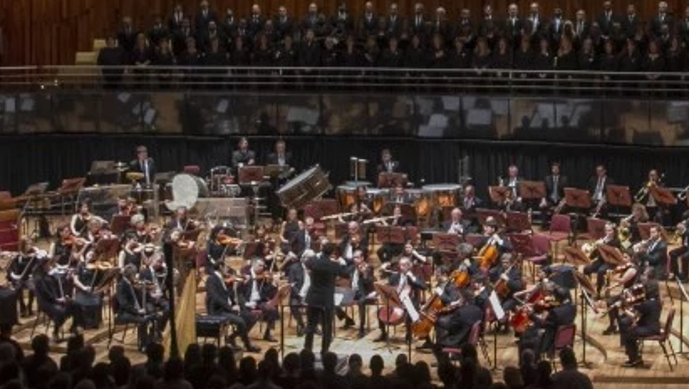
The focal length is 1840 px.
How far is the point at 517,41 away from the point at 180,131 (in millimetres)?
4848

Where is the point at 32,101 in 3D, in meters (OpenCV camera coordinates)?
(-4.32, -1.29, 25.66)

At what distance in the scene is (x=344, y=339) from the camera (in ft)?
61.3

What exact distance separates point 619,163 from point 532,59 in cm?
181

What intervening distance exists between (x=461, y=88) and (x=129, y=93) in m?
4.64

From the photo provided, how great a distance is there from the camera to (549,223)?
76.3ft

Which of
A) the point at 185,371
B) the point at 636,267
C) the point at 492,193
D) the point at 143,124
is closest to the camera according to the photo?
the point at 185,371

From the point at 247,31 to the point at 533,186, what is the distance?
5.49 meters

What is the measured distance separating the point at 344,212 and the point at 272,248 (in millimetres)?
2931

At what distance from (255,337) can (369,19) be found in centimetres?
774

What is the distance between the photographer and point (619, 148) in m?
24.1

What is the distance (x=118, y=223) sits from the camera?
20.1 metres

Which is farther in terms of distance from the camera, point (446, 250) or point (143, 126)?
point (143, 126)

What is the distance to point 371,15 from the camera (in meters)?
25.4

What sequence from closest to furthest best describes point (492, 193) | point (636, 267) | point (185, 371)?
point (185, 371), point (636, 267), point (492, 193)

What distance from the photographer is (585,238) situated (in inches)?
891

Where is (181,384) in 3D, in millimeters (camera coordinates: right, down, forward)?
(-896, 1049, 10192)

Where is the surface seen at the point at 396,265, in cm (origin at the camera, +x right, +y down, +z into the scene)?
(53, 73, 1881)

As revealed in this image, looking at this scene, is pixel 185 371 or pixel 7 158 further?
pixel 7 158

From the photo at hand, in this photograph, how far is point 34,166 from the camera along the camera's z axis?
25.8 metres

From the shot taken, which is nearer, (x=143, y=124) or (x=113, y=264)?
(x=113, y=264)

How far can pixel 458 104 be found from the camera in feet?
81.3

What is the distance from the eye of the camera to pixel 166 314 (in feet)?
59.3
